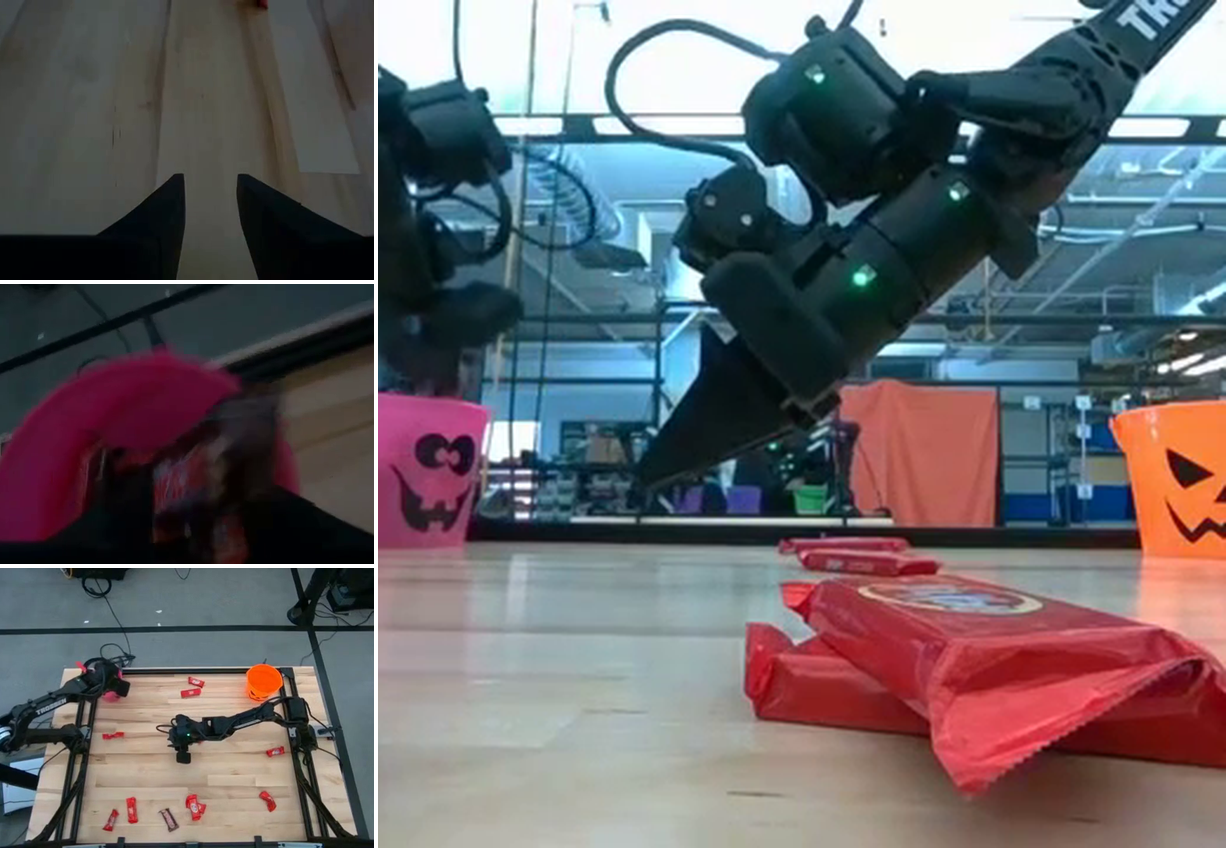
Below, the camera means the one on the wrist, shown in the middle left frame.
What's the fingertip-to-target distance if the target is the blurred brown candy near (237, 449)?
Right now, the blurred brown candy near (237, 449) is 2.3 centimeters from the gripper tips.

